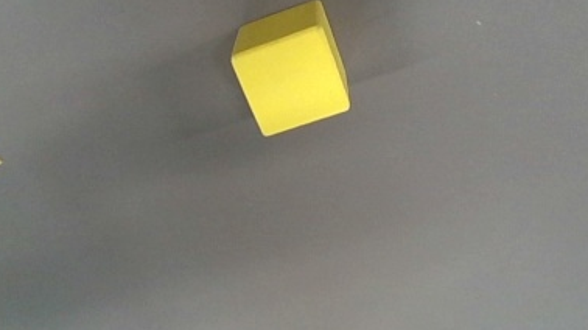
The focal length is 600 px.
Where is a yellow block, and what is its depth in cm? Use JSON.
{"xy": [285, 55], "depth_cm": 29.4}
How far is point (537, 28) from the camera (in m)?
0.330
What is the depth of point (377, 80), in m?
0.351
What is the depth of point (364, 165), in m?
0.379
